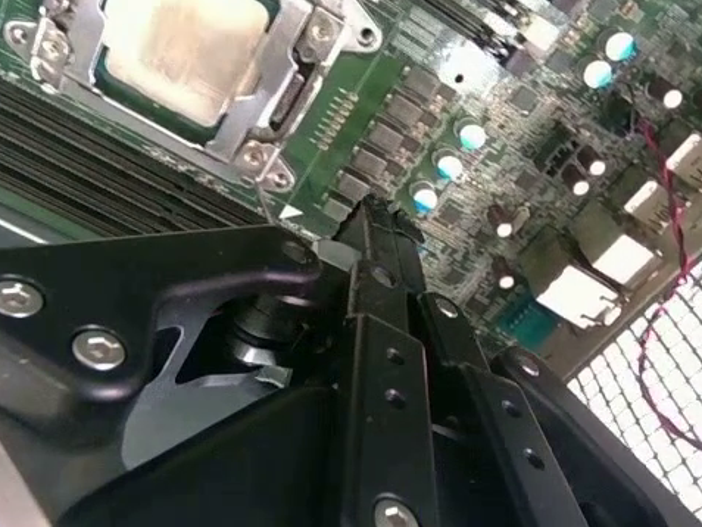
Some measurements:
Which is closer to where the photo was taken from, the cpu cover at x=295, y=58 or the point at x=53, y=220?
The cpu cover at x=295, y=58.

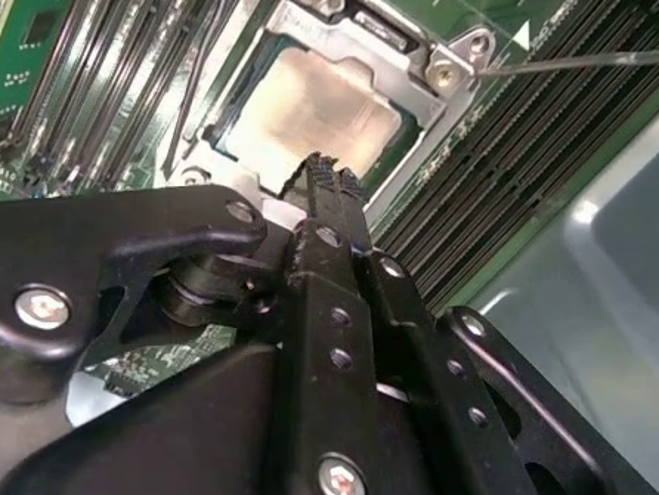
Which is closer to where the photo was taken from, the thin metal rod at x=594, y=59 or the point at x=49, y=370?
The point at x=49, y=370.

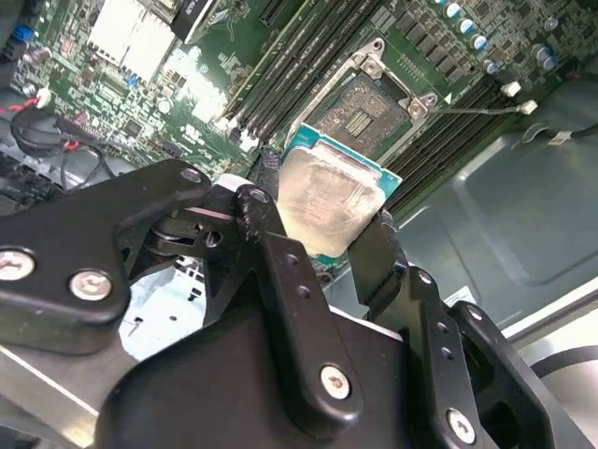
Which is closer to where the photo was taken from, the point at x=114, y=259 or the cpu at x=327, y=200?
The point at x=114, y=259.

